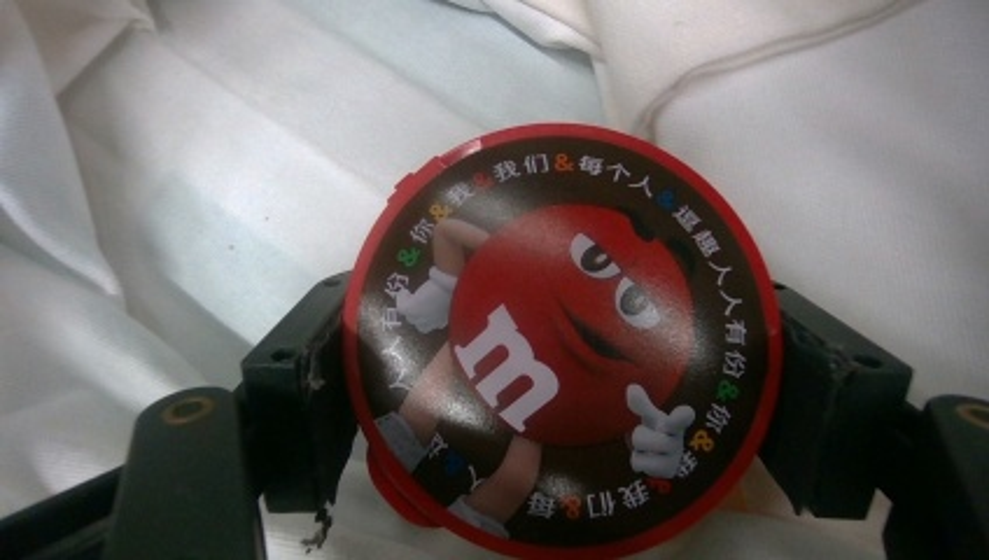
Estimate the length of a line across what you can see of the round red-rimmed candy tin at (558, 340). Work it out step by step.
Real span ≈ 6.5 cm
Opposite edges: (346, 340), (780, 340)
Span in the image = 780 - 346 = 434 px
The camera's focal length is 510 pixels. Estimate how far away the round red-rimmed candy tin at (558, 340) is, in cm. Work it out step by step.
Distance from the camera = focal length * real span / span in the image = 510 * 6.5 / 434 = 7.6 cm
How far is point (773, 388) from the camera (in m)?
0.075
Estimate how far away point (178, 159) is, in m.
0.160
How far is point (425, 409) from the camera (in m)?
0.076
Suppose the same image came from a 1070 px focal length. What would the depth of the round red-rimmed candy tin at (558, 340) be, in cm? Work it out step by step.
Distance from the camera = focal length * real span / span in the image = 1070 * 6.5 / 434 = 16.0 cm
